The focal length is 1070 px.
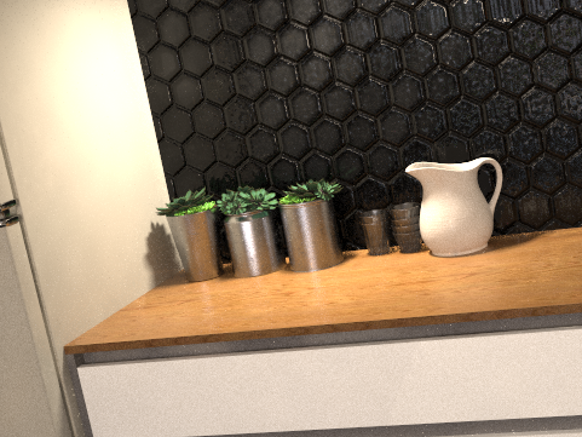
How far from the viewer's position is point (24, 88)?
2.29 metres

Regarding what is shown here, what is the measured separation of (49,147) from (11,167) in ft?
0.48

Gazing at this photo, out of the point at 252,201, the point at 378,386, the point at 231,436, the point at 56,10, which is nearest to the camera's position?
the point at 378,386

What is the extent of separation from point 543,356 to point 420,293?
1.05 ft

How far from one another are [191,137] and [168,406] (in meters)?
0.78

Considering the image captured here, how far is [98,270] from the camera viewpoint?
2.48 m

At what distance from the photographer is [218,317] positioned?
231 cm

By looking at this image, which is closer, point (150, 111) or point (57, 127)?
point (57, 127)

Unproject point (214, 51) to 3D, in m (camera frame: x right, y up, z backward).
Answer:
(-0.19, 0.41, -2.69)

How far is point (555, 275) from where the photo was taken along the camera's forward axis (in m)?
2.13

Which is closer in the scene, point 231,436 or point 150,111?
point 231,436

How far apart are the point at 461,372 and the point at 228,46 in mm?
1076

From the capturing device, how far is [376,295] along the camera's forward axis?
223 cm

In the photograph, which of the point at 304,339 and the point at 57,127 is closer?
the point at 304,339

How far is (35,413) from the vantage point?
2.27 metres

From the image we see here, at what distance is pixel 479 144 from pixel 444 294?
51cm

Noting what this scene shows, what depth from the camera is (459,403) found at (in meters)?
2.05

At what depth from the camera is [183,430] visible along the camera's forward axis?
7.45 feet

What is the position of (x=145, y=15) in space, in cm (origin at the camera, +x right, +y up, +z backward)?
(-36, 51, -273)

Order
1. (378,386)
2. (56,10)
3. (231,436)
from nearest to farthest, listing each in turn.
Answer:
(378,386), (231,436), (56,10)

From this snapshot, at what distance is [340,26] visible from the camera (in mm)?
2563

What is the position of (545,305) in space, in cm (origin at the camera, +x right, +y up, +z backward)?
(47, -16, -195)

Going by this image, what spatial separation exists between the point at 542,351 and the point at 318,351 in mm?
442
